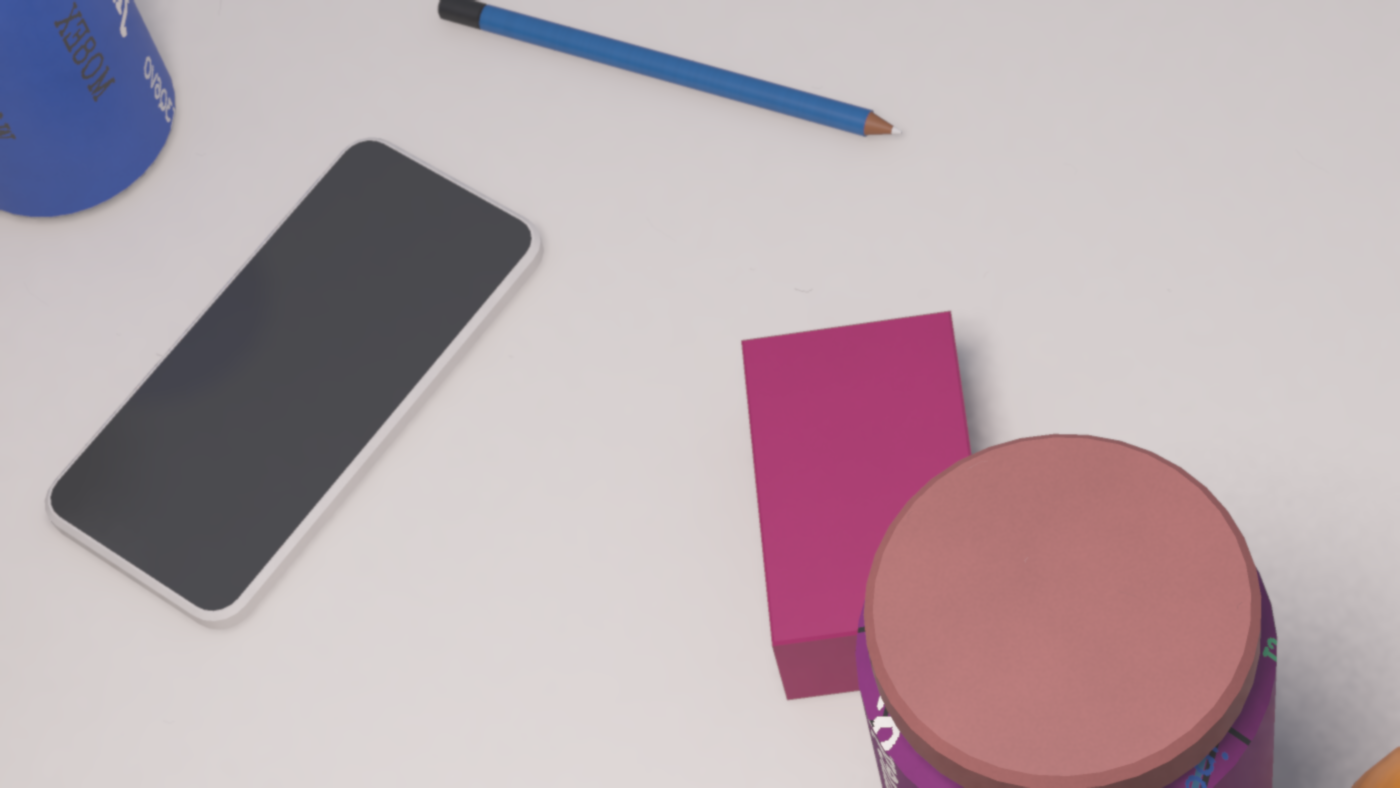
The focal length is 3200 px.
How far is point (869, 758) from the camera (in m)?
0.787
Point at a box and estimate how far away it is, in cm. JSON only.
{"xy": [842, 472], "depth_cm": 79.0}
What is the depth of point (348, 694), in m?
0.816
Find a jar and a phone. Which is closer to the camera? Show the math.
Jar: pixel (1067, 628), depth ≈ 62.8 cm
Phone: pixel (293, 381), depth ≈ 85.5 cm
Depths: 62.8 < 85.5
Closer: jar
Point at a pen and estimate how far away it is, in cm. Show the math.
Position in the image: (666, 67)
Edges: (438, 4), (901, 132)
Apparent size = √((901 − 438)² + (132 − 4)²) = 480 px
Real size ≈ 14.1 cm
Depth = focal length × real size / apparent size = 3200 × 14.1 / 480 = 94.0 cm
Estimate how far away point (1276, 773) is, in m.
0.770
